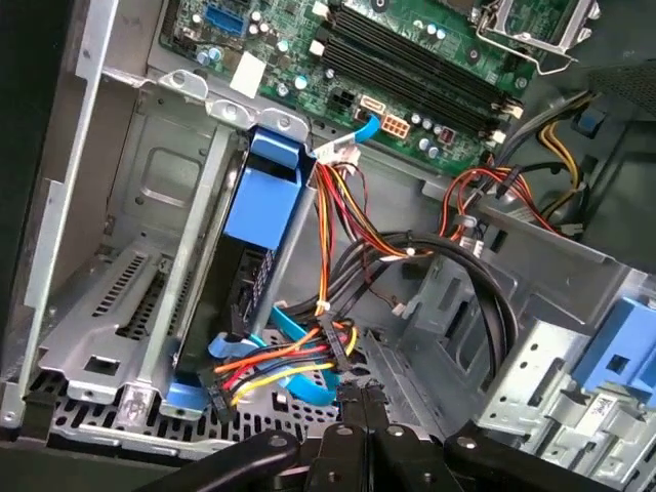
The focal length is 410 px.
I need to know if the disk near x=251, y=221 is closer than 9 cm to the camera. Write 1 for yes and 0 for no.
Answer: 0
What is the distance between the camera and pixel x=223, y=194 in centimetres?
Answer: approximately 15.4 cm
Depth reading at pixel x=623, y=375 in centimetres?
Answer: approximately 19.6 cm
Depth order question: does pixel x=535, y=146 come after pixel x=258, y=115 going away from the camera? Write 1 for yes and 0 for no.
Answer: 1
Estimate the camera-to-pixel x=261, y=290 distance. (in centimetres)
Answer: approximately 17.0 cm
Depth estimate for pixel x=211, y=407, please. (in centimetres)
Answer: approximately 18.6 cm
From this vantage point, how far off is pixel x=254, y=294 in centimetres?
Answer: approximately 16.9 cm
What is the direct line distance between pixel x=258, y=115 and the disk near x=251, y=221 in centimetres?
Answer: approximately 3.8 cm
